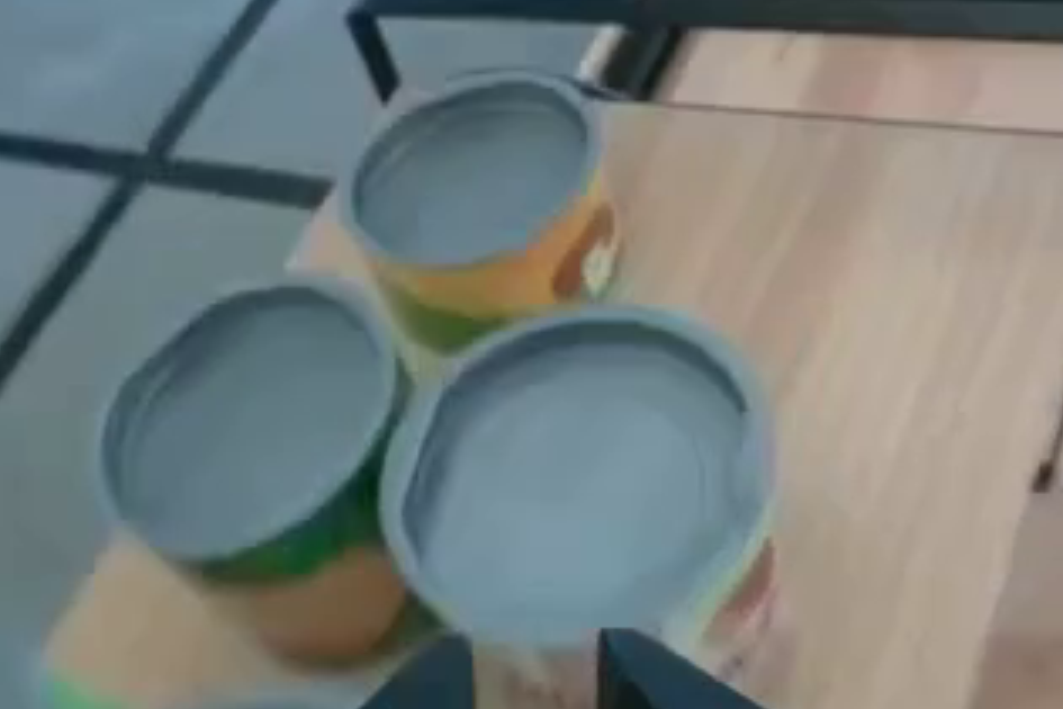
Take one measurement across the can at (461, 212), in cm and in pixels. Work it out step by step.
Real size ≈ 5.9 cm
Endpoints: (363, 252), (601, 157)
Size in pixels = √((601 − 363)² + (252 − 157)²) = 256 px
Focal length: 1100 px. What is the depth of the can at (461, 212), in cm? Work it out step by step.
Distance from the camera = focal length × real size ÷ size in pixels = 1100 × 5.9 ÷ 256 = 25.4 cm
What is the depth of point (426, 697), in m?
0.089
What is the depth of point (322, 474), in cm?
19.7
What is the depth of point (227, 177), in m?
1.792
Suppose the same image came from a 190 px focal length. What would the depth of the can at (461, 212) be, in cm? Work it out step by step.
Distance from the camera = focal length × real size ÷ size in pixels = 190 × 5.9 ÷ 256 = 4.4 cm
